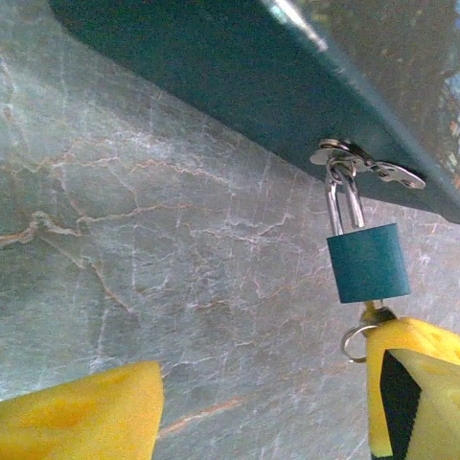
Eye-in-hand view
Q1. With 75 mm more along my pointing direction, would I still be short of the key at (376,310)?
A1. no

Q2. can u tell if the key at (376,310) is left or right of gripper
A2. right

